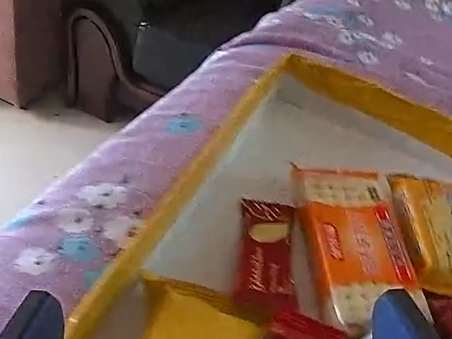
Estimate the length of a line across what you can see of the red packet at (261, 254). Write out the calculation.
Physical span ≈ 2.7 cm
Opposite edges: (241, 253), (291, 257)
Span in the image = sqrt((291 - 241)^2 + (257 - 253)^2) = 50 px
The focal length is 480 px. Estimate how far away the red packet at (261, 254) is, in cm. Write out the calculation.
Depth = focal length * physical span / span in the image = 480 * 2.7 / 50 = 25.9 cm
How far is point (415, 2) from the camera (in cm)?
66.4
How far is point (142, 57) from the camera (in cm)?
129.8
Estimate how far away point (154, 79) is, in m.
1.326
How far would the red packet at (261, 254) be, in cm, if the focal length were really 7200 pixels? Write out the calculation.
Depth = focal length * physical span / span in the image = 7200 * 2.7 / 50 = 388.8 cm
